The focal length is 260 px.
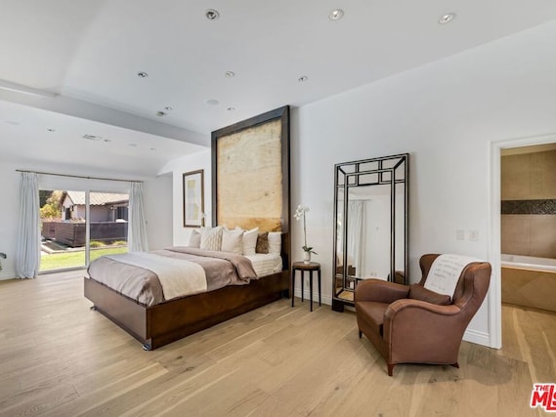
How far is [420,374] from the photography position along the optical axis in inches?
86.9

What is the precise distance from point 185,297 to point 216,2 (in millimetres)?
2722

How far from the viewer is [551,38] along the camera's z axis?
2.50 meters

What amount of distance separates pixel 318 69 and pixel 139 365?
3556mm

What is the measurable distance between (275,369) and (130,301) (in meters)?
1.63

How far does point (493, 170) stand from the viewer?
2.72 m

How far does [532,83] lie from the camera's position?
8.42 ft

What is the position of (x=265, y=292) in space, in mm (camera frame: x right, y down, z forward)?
(-191, 1188, 3729)

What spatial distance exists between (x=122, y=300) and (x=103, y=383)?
93cm

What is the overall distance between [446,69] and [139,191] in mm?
7102

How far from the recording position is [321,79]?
11.1 feet

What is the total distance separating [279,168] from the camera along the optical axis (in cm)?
425

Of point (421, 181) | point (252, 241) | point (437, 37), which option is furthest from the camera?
point (252, 241)

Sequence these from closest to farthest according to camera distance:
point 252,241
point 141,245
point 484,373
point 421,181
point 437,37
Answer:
point 484,373, point 437,37, point 421,181, point 252,241, point 141,245

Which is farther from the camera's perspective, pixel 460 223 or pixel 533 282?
pixel 533 282

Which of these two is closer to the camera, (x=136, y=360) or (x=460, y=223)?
(x=136, y=360)

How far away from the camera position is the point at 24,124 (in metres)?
3.92

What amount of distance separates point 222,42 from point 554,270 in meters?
4.84

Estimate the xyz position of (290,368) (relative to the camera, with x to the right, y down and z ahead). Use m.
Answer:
(0.10, 1.36, 2.25)

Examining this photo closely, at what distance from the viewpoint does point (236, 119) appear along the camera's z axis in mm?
4675

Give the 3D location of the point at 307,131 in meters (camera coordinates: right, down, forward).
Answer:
(0.43, -1.18, 4.07)

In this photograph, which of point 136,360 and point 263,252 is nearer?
point 136,360

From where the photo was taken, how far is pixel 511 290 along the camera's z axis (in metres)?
3.76
